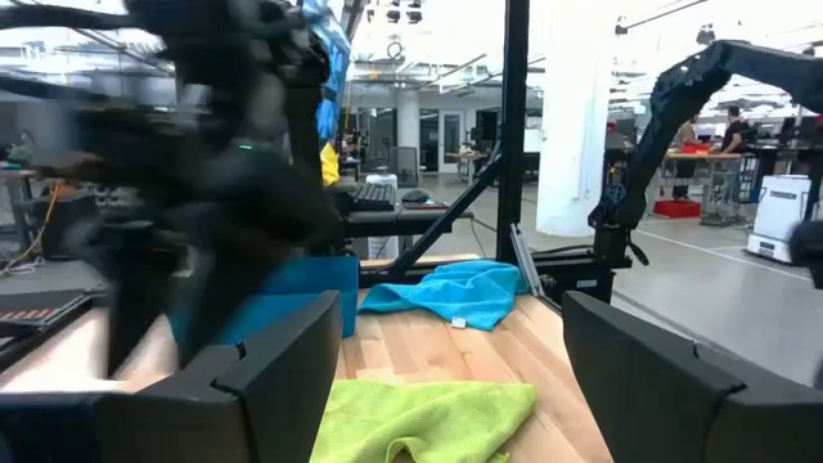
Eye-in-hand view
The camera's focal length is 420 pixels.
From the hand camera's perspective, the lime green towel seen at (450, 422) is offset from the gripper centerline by 245mm down.
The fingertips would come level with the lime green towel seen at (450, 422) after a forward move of 213mm.
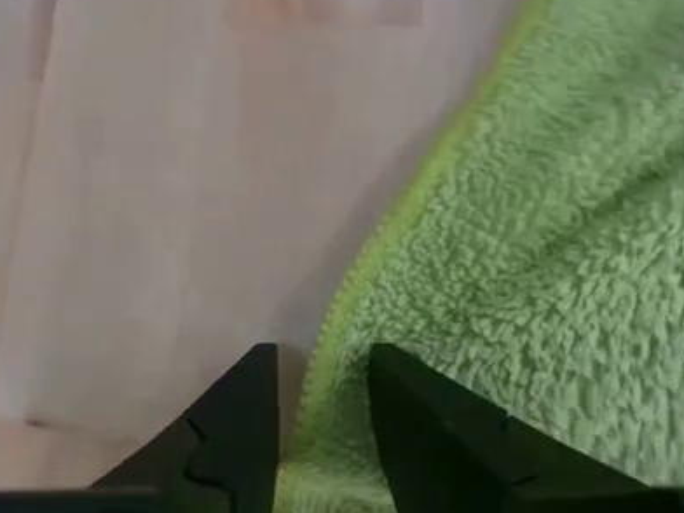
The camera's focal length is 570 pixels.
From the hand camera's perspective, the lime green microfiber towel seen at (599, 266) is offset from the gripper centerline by 23mm up.
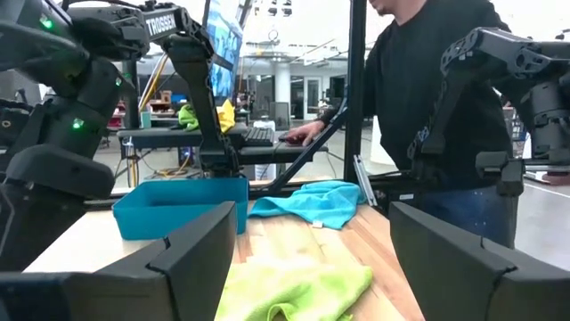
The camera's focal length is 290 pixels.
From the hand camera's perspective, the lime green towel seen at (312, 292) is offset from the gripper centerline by 247mm down.
